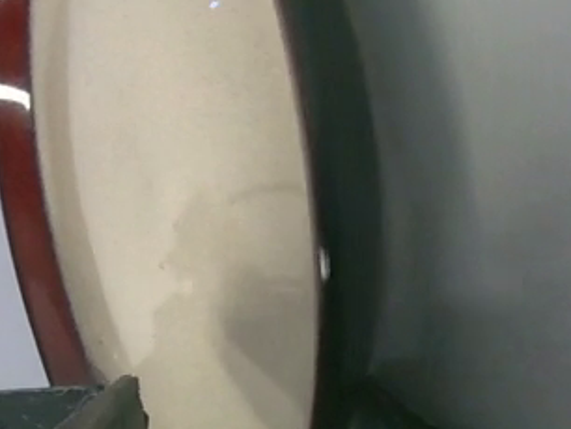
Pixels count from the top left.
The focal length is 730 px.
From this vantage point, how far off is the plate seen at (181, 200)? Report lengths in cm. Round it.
18 centimeters
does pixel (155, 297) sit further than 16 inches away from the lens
No
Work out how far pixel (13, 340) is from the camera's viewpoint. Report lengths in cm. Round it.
60 centimeters
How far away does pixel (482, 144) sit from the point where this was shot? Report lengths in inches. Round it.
4 inches
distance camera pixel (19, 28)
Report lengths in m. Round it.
0.25 meters
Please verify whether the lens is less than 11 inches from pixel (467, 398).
Yes
